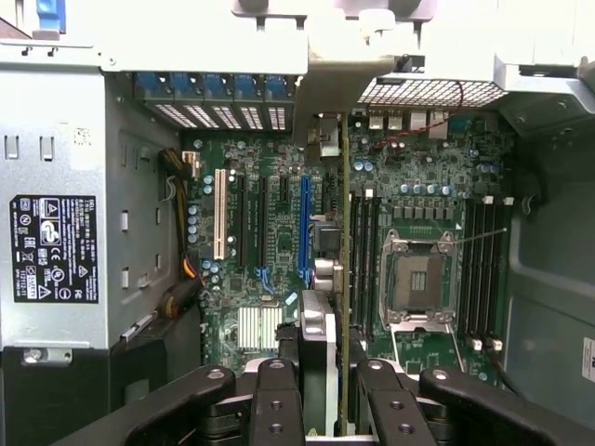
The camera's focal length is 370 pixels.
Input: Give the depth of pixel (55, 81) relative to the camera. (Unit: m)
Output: 0.207 m
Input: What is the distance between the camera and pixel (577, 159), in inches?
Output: 11.1 in
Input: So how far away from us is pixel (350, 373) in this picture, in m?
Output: 0.117 m
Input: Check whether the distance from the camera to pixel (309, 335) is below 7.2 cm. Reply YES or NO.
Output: NO
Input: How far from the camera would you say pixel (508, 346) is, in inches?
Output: 14.5 in
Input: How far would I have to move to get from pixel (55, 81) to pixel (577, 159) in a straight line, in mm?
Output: 367 mm
